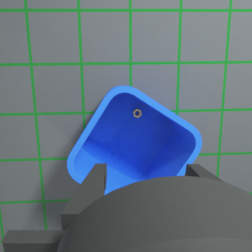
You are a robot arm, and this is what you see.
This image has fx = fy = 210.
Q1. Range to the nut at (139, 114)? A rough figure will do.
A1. It's roughly 26cm from the lens.

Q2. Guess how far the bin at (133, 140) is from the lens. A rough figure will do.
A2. 27cm, roughly.

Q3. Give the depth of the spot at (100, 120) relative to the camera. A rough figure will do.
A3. About 26cm.

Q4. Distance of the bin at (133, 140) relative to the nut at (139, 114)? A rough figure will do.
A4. 4cm

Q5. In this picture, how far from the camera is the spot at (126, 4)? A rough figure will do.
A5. Around 24cm.

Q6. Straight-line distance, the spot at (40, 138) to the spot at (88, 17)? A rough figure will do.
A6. They're about 16cm apart.

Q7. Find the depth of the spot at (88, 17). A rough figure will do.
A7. Somewhere near 24cm.

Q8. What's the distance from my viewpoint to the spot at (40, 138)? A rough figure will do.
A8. 26cm or so.

